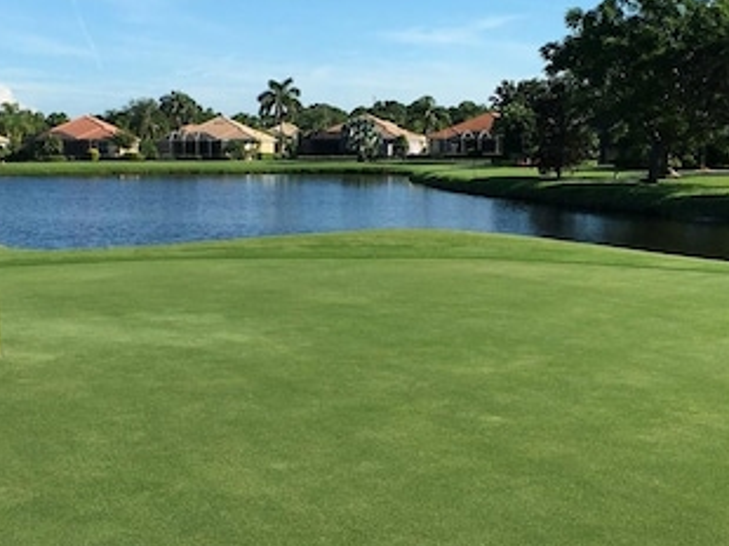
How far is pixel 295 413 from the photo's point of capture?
649 cm

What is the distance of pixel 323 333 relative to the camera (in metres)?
9.41

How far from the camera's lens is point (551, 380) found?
763cm

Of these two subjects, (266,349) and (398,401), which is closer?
(398,401)

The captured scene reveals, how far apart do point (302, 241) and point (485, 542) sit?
18.6 metres

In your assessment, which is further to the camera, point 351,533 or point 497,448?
point 497,448

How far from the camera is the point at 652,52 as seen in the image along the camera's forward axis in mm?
60254

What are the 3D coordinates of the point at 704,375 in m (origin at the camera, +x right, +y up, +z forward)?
(2.56, -0.78, 7.94)

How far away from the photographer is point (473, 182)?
75.8m

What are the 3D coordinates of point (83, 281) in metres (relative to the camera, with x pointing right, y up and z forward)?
(-3.73, -0.11, 13.46)

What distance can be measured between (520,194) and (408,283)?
5316 centimetres

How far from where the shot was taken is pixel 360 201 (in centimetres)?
6700

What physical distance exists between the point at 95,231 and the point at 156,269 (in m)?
31.2

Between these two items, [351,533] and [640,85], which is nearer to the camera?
[351,533]

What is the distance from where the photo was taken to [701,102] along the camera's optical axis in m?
58.5

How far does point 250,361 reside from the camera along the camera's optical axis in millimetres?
8054

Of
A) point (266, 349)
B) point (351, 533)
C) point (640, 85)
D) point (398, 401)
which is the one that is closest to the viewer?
point (351, 533)

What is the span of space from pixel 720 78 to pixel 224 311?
5129 centimetres

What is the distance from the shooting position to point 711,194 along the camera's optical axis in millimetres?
49205

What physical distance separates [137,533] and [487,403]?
3013mm

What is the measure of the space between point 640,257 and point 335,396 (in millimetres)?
13302

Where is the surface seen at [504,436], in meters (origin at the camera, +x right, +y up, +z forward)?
(0.82, -0.97, 6.12)

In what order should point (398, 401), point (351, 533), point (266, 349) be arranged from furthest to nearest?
point (266, 349) > point (398, 401) > point (351, 533)
